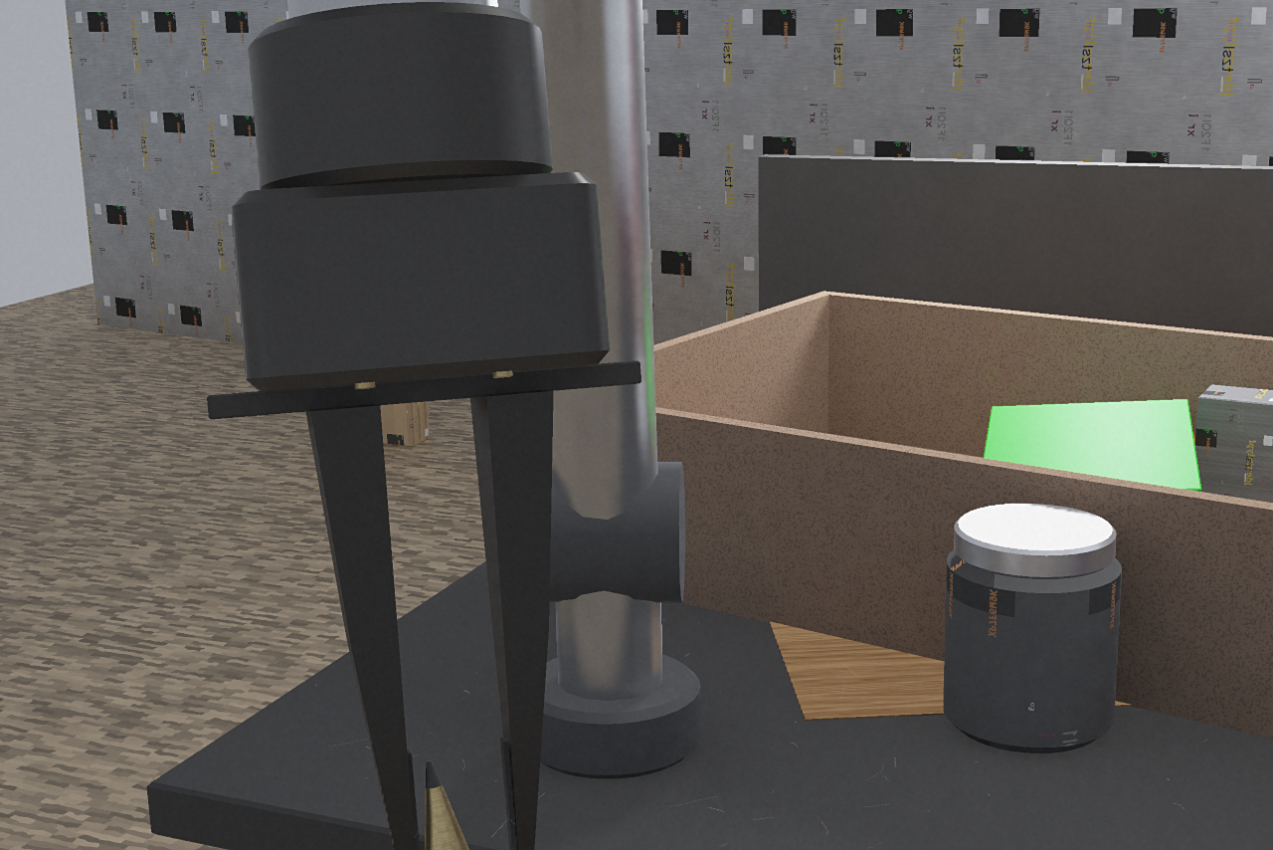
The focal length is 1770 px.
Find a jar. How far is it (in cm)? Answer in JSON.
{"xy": [1031, 627], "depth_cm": 86.3}
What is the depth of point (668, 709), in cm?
87.0
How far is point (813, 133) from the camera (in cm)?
433.8
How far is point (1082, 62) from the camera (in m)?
3.94
